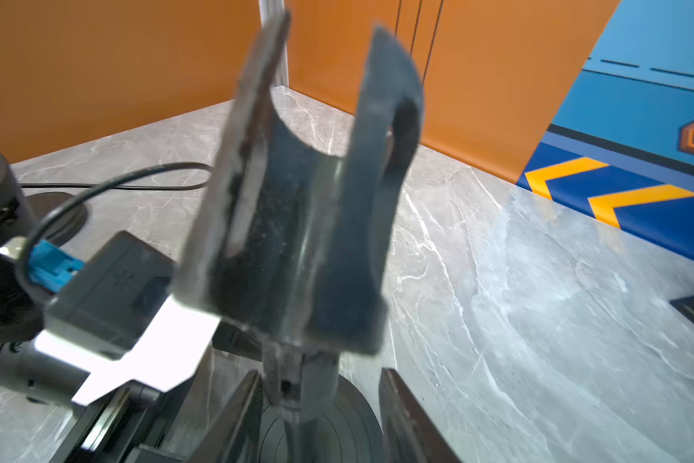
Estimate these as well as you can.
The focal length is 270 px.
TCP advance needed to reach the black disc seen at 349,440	1.5 in
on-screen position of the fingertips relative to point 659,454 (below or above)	above
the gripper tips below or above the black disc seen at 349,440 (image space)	above
